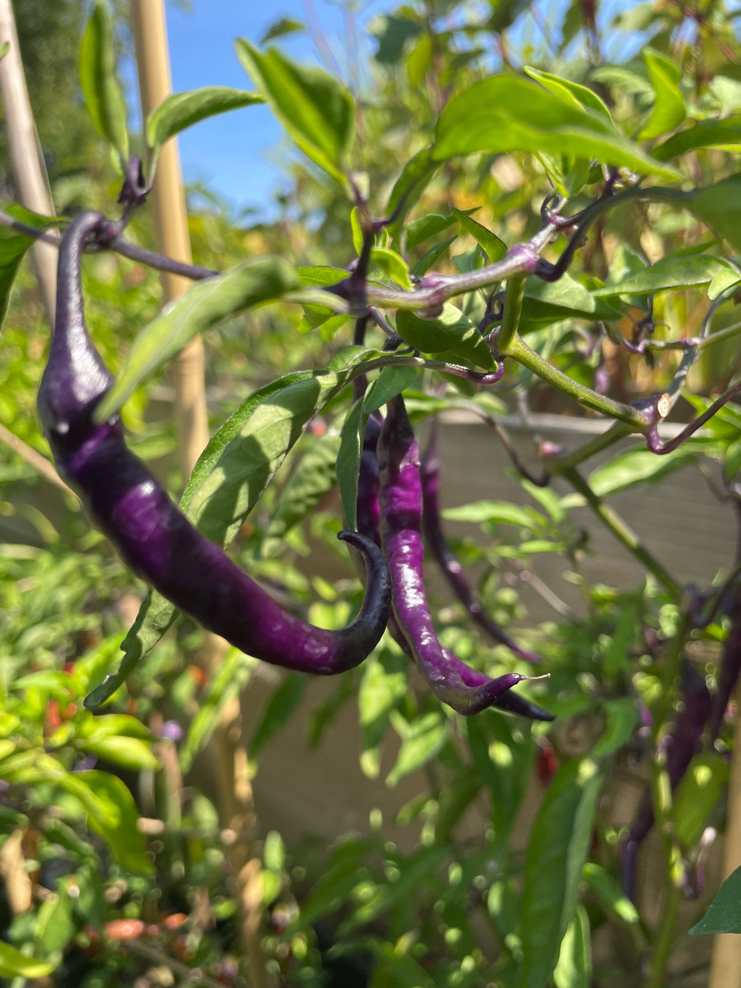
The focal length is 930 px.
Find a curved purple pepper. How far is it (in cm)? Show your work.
Location: (164, 520)
Endpoints: (49, 350), (314, 671)
Span in the image = sqrt((314 - 49)**2 + (671 - 350)**2) = 416 px
Physical span ~ 7.2 cm
Distance = focal length * physical span / span in the image = 930 * 7.2 / 416 = 16.1 cm
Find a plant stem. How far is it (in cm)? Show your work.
Location: (573, 386)
Endpoints: (500, 347), (644, 428)
Span in the image = sqrt((644 - 500)**2 + (428 - 347)**2) = 165 px
Physical span ~ 3.5 cm
Distance = focal length * physical span / span in the image = 930 * 3.5 / 165 = 19.7 cm
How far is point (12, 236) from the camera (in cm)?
18.2
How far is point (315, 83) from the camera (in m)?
0.155
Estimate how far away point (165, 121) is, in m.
0.199
